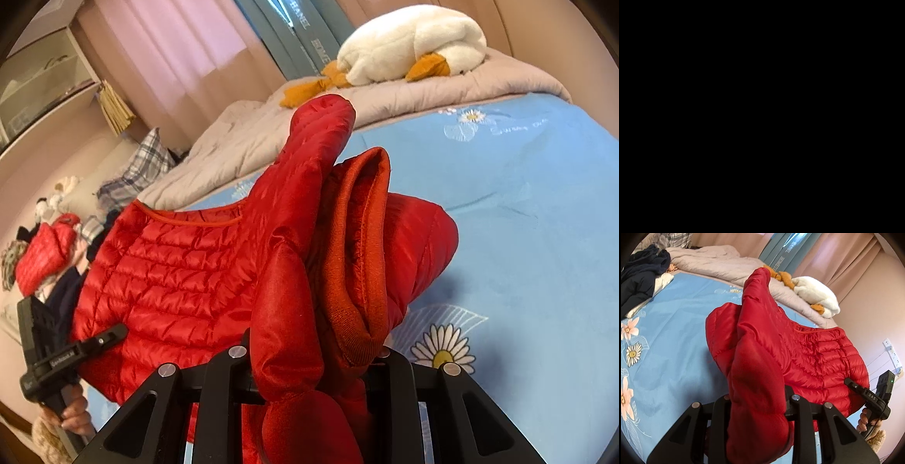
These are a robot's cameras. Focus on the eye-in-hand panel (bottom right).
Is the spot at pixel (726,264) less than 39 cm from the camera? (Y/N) N
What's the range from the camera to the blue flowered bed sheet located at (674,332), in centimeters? 20.2 cm
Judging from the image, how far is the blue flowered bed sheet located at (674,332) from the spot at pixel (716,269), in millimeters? 454 mm
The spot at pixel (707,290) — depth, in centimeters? 36.1 cm
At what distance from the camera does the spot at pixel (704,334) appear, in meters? 0.246 m
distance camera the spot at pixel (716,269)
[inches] 17.0 in
